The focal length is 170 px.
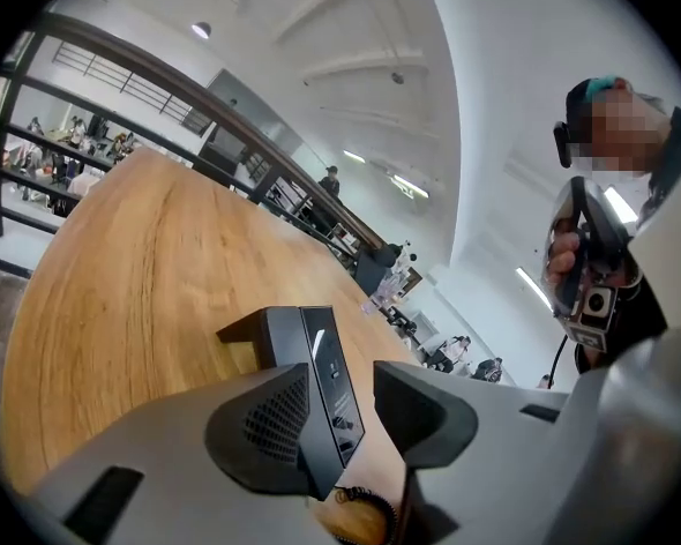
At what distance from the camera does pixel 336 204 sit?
1028 millimetres

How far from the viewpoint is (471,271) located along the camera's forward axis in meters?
3.830

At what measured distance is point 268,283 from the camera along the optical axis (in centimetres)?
33.7

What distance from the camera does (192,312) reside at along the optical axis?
0.171 m

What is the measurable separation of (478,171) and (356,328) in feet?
7.408

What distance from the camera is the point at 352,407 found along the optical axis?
174 mm

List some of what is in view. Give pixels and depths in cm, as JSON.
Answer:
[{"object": "untouched telephone", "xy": [323, 370], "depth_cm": 16.0}]

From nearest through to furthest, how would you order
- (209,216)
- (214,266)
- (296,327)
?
(296,327)
(214,266)
(209,216)

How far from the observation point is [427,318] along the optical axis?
4.002 m

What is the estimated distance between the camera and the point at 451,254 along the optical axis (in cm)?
316.7

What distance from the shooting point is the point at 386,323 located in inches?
29.79

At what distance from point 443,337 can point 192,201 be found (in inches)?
188.89

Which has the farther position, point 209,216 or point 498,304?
point 498,304

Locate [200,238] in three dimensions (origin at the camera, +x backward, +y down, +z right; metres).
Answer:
(-0.267, -0.064, -0.255)

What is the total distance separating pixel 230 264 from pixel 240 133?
57.4 centimetres

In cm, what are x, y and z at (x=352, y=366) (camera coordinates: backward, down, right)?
(-33.4, 19.7, 2.5)

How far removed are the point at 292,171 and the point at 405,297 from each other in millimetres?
4331

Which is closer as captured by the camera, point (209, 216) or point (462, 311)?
point (209, 216)
